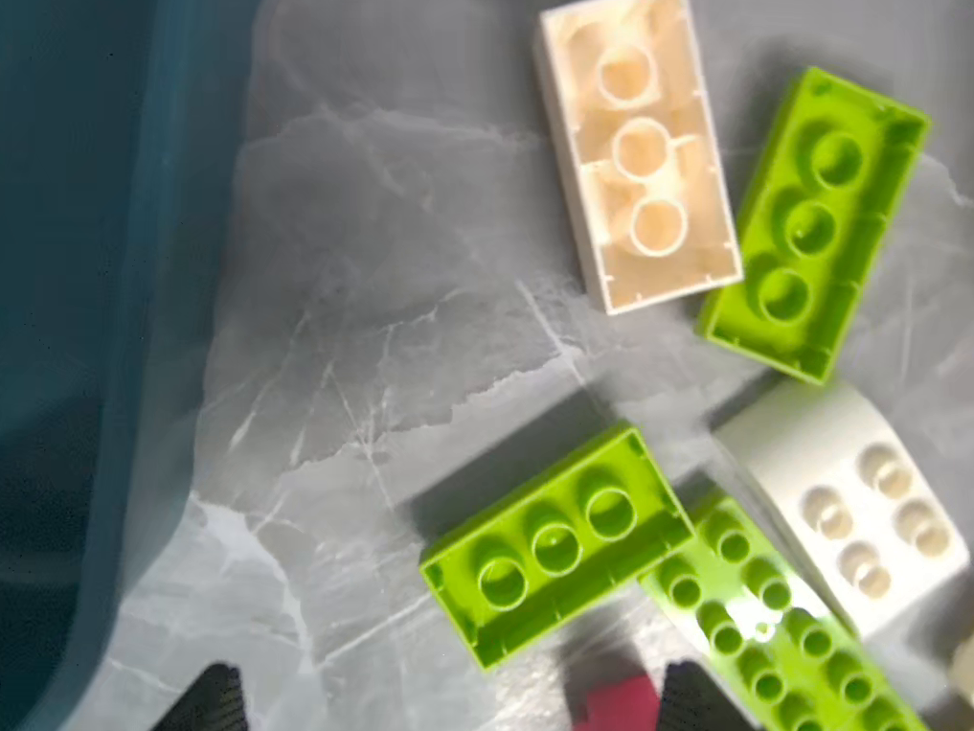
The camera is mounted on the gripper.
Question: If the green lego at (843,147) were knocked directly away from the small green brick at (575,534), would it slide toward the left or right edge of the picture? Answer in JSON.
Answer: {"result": "right"}

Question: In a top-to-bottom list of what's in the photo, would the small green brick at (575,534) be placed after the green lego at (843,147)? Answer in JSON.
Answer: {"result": "yes"}

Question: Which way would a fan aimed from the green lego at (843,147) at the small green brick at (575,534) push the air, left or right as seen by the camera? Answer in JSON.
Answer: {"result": "left"}

